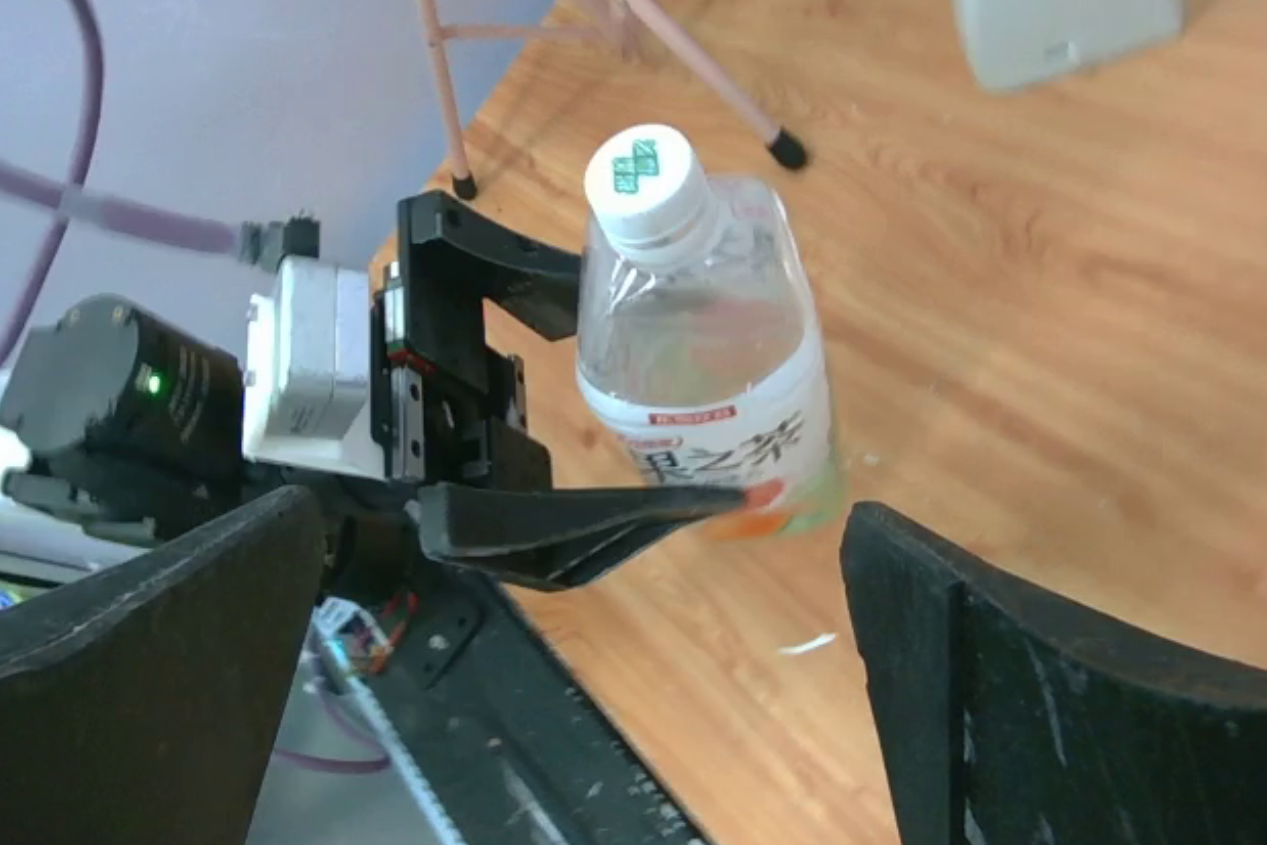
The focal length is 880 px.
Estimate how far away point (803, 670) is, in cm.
46.4
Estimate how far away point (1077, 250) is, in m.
0.461
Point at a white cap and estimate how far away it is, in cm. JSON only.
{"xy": [649, 195], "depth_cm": 21.4}
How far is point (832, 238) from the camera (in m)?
0.548
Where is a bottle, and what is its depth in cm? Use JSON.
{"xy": [703, 363], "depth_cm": 24.7}
